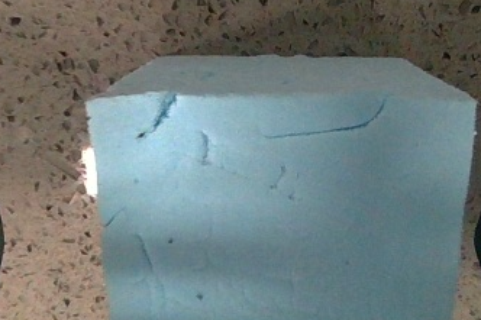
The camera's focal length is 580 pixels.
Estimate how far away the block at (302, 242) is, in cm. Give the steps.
Real size ≈ 5.2 cm
Edge pixels: (103, 242), (459, 242)
Size in the image = 459 - 103 = 356 px
Depth = focal length · real size / size in the image = 580 · 5.2 / 356 = 8.5 cm
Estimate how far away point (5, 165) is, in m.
0.158
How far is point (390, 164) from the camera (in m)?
0.080
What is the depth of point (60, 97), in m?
0.151
